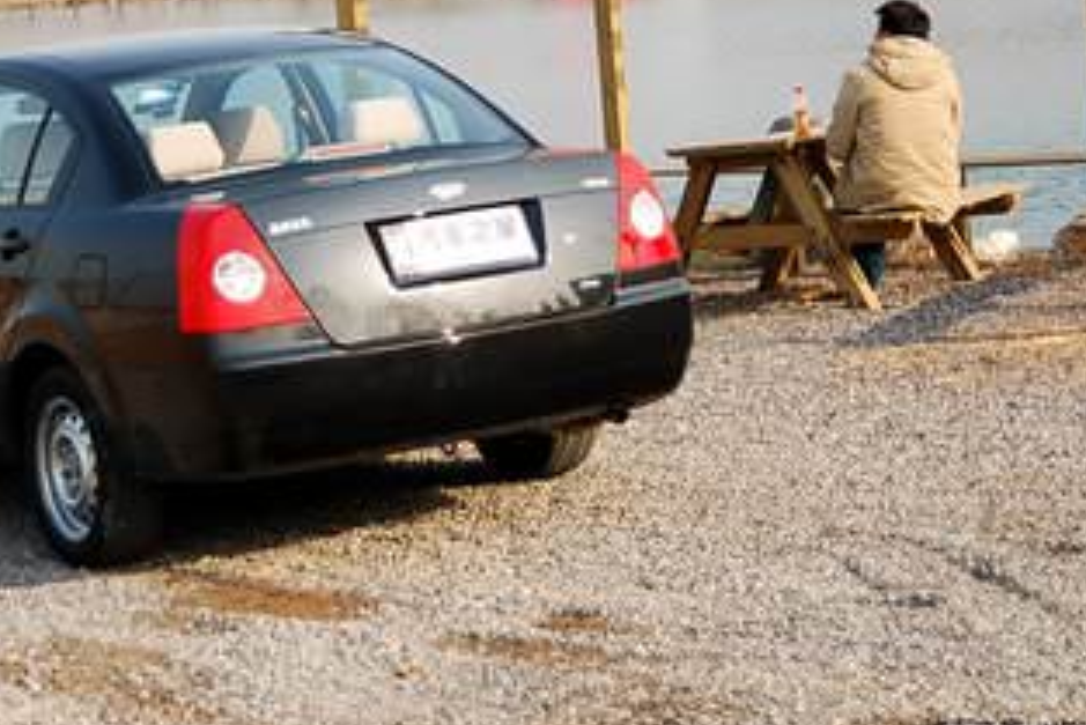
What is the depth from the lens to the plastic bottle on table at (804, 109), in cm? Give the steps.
Edges: (795, 84), (809, 137)
True size parallel to the image plane ≈ 25.6 cm
Size in the image = √((809 − 795)² + (137 − 84)²) = 55 px
Focal length ≈ 2950 px
Depth = focal length × true size / size in the image = 2950 × 25.6 / 55 = 1373.1 cm
